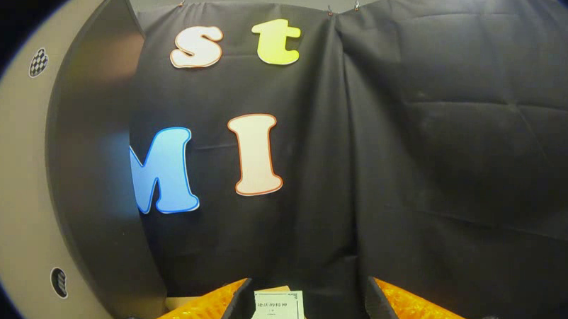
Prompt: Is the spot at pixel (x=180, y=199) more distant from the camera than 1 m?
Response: no

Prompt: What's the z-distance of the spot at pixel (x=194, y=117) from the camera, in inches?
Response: 29.3 in

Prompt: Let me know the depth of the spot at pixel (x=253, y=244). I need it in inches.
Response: 31.7 in

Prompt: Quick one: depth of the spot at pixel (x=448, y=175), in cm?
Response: 53.4 cm

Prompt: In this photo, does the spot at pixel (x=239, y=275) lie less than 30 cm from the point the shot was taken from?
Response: no

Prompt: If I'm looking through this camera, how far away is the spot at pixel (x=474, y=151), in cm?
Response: 46.6 cm

